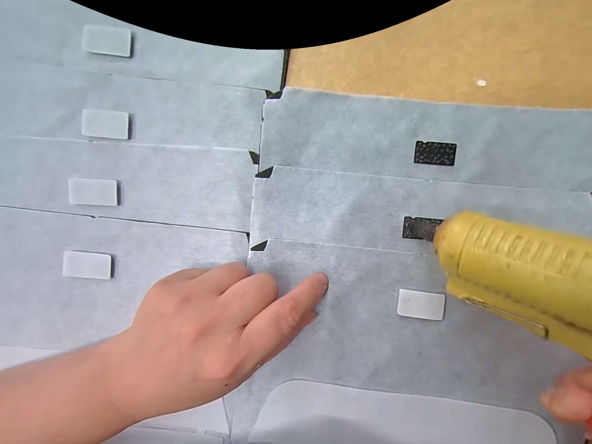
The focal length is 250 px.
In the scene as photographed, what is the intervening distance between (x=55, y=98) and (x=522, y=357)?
1.258ft

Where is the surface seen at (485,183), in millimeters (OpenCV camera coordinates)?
(138, -28, 184)

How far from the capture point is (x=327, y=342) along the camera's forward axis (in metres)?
0.187

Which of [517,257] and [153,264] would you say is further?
[153,264]

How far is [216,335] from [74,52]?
22.4 centimetres

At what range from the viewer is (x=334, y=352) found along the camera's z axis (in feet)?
0.614

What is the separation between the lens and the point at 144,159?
185 millimetres

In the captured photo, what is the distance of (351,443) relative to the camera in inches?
7.37

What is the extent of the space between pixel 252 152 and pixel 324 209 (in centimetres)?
6.8

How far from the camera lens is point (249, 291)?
150 millimetres

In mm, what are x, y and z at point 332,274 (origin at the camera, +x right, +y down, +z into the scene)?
(27, 39, 189)

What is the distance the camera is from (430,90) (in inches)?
7.33

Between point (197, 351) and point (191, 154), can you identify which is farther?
point (191, 154)

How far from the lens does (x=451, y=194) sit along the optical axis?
0.604 ft

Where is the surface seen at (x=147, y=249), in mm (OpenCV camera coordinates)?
(-111, 20, 188)

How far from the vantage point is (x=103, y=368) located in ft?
0.513

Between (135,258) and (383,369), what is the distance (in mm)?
202

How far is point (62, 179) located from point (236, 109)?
0.138 m

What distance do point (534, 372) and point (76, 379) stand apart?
307 millimetres

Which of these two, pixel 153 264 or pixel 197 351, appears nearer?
pixel 197 351

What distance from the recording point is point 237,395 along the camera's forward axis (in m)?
0.192
